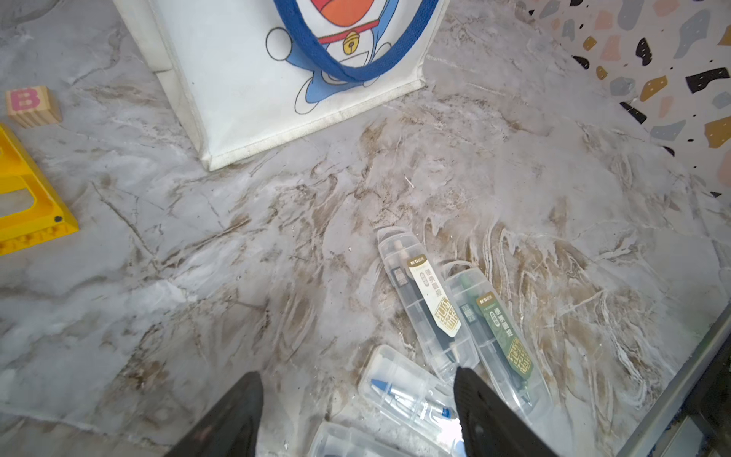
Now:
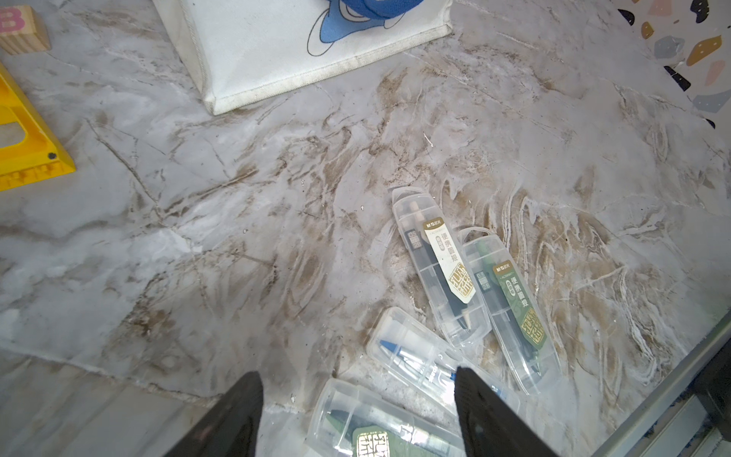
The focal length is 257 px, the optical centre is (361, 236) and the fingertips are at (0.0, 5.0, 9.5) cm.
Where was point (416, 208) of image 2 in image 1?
[400, 246]
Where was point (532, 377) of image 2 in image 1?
[523, 408]
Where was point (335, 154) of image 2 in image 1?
[323, 200]
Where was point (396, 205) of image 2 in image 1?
[382, 244]
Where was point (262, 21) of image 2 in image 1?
[253, 91]
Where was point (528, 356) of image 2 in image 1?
[517, 386]
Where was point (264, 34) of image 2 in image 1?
[255, 101]
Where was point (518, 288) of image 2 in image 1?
[502, 318]
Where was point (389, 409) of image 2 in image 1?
[383, 450]
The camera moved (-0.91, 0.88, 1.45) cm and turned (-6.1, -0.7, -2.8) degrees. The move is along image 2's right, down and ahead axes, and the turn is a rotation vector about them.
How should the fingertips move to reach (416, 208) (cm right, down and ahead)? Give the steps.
Same point in image 1: (400, 246)
Lens distortion: small
Without the rotation = (400, 246) rotated by (6.1, 0.7, 2.8) degrees = (403, 221)
Parallax in x = 403 - 416 = -13 px
Pixels from centre = 403 - 361 = 42 px
Depth = (focal length × move right - pixels from centre × move ahead) / parallax = (257 × (-0.91) - 42 × 1.45) / (-13) = (-233.87 - 60.9) / (-13) = -294.77 / (-13) = 22.7 cm
Right of the camera ≈ 4.9 cm
Down from the camera ≈ -2.3 cm
From the fingertips = (right, down, depth) - fingertips = (4.9, -2.3, 22.7) - (0.0, 5.0, 9.5) = (4.9, -7.3, 13.2) cm
Between the fingers? no
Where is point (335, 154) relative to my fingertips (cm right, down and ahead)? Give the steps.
Same point in image 1: (323, 200)
Lens distortion: small, but non-square pixels can throw off triangulation
Depth by eye ≈ 25.1 cm
Right of the camera ≈ -2.5 cm
Down from the camera ≈ -7.5 cm
From the fingertips = (right, down, depth) - fingertips = (-2.5, -7.5, 25.1) - (0.0, 5.0, 9.5) = (-2.5, -12.5, 15.6) cm
Between the fingers? no
